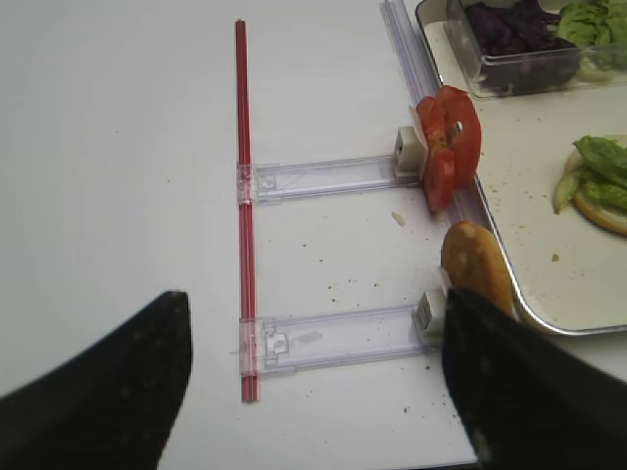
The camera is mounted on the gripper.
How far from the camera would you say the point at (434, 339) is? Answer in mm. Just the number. 313
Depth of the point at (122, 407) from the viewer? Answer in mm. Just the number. 81
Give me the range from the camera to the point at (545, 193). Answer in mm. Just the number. 381
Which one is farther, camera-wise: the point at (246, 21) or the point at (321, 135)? point at (246, 21)
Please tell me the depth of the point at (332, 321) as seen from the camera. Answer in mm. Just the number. 330
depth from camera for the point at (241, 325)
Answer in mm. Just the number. 327
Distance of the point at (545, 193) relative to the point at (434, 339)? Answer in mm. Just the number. 158
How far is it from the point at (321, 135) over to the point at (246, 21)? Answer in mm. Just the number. 176
